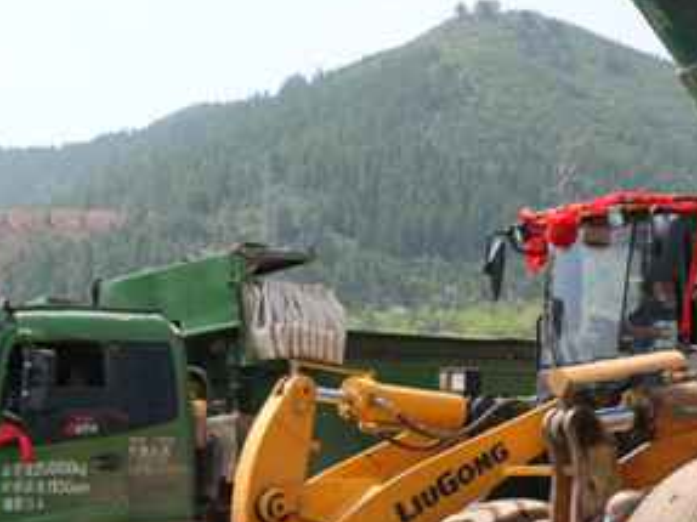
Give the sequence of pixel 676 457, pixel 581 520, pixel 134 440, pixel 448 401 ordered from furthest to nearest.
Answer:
pixel 134 440 > pixel 448 401 > pixel 676 457 > pixel 581 520

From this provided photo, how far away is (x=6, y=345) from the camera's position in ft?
46.6

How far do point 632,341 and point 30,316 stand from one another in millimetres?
5135

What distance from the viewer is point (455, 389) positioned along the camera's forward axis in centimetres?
1783

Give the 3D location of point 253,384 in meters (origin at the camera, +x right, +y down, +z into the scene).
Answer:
(-0.73, 0.96, 16.67)

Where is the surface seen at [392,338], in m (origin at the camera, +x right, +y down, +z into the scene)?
(0.36, 0.64, 17.65)

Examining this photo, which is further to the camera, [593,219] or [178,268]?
[178,268]

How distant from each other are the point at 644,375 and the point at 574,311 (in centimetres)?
273

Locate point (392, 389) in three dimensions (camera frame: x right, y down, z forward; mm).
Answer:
(222, 654, 10970)

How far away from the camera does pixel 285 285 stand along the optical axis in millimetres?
16880

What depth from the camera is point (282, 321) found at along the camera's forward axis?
1663cm

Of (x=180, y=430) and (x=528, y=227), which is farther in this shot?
(x=180, y=430)

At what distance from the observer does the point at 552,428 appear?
5676 millimetres

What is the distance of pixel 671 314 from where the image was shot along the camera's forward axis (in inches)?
433

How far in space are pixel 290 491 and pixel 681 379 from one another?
132 inches

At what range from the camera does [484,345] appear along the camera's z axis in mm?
18390

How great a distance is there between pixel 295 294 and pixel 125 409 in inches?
103

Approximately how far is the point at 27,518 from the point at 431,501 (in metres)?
4.45

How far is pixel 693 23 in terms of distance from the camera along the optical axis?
4.89 m

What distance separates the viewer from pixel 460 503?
34.4 feet

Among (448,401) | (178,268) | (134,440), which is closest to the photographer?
(448,401)

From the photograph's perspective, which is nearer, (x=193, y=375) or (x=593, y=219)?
(x=593, y=219)

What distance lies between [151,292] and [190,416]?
9.80 feet
